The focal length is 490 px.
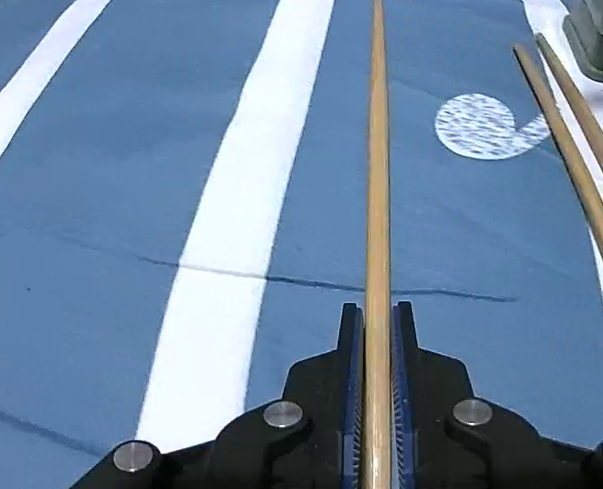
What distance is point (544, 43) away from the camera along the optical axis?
19.9cm

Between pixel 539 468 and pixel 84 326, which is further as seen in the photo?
pixel 84 326

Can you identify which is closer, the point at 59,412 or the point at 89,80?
the point at 59,412

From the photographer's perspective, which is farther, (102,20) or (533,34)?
(102,20)

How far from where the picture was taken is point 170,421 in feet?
0.397

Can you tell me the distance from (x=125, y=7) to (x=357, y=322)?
22.7 centimetres

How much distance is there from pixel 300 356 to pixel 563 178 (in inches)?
4.38

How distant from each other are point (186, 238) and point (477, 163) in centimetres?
10.3

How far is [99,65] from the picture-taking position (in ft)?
0.688

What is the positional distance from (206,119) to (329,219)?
0.068 meters

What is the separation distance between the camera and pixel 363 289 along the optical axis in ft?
0.455

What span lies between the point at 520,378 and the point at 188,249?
4.13 inches

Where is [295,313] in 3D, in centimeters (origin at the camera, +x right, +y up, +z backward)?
(-0.2, -1.9, -13.6)

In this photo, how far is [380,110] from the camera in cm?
17.6

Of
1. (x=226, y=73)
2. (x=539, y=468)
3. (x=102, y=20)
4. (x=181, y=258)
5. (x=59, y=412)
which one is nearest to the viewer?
(x=539, y=468)

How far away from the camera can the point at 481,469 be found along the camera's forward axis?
0.217 feet

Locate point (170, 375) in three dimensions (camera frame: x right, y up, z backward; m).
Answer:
(-0.037, -0.036, -0.128)

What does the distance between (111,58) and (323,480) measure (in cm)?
21.3

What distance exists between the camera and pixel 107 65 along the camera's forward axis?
20.9 centimetres

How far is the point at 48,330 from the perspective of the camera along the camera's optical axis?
5.42 inches

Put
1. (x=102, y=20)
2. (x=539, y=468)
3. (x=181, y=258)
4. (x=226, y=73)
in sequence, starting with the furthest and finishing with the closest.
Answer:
(x=102, y=20)
(x=226, y=73)
(x=181, y=258)
(x=539, y=468)

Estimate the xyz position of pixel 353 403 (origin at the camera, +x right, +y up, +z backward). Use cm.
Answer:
(0.9, -2.9, -8.4)

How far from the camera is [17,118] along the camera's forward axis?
0.638ft
